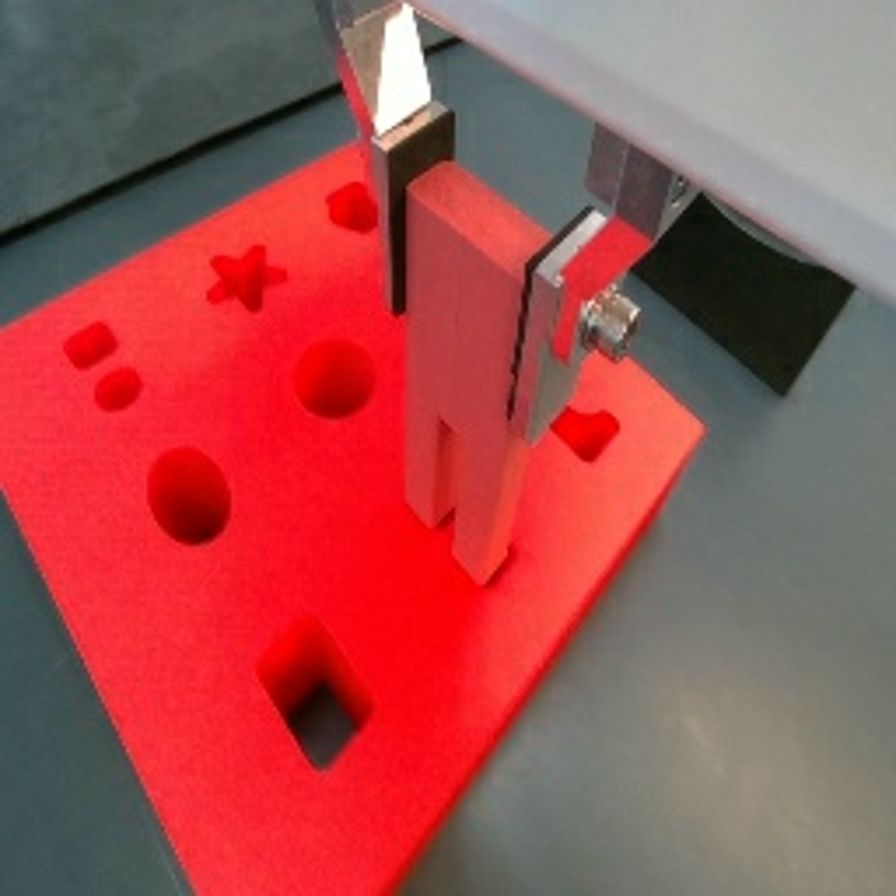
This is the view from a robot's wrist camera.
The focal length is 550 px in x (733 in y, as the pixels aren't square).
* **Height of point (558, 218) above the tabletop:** 0.000 m
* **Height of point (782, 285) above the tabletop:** 0.045 m
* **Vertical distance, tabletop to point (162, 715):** 0.050 m
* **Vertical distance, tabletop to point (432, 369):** 0.115 m
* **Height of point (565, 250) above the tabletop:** 0.160 m
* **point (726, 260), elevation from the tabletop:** 0.038 m
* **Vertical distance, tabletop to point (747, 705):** 0.000 m
